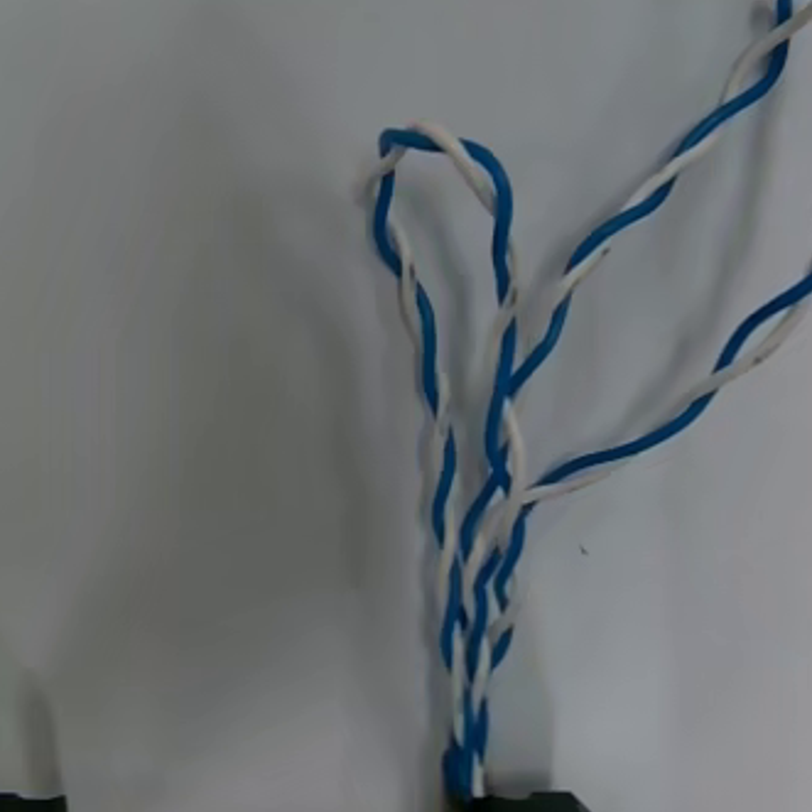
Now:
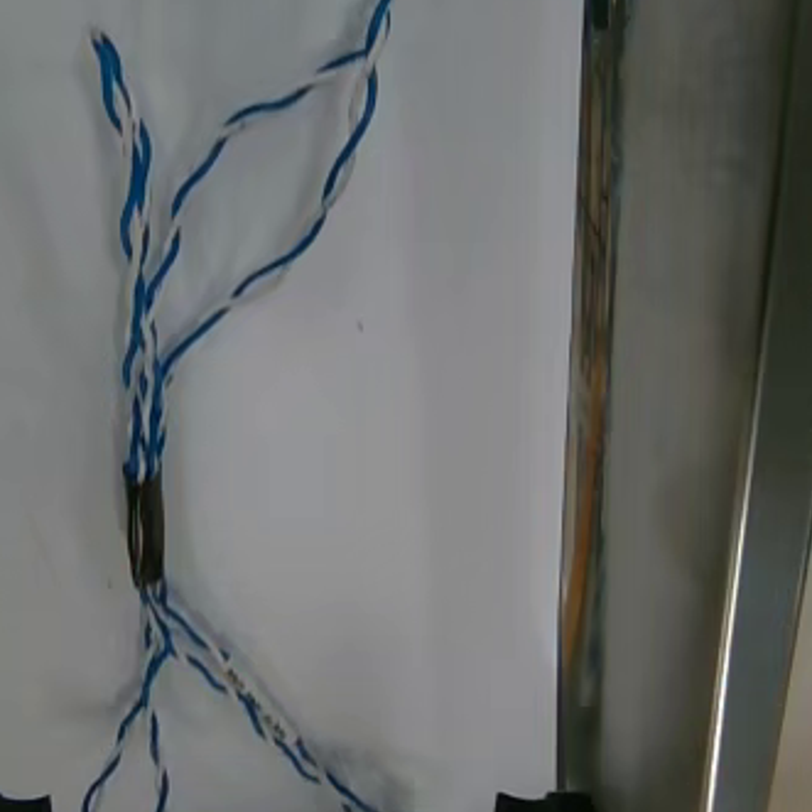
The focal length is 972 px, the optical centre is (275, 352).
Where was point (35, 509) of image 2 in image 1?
out of view
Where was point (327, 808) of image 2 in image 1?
out of view
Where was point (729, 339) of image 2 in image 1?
out of view
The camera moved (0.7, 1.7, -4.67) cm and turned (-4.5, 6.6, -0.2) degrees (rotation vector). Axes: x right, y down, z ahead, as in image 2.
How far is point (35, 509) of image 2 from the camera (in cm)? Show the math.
Match in image 1: out of view, so can't triangulate
Depth by eye ≈ 15.1 cm
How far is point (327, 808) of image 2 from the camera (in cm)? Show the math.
Match in image 1: out of view, so can't triangulate
Depth by eye ≈ 18.4 cm
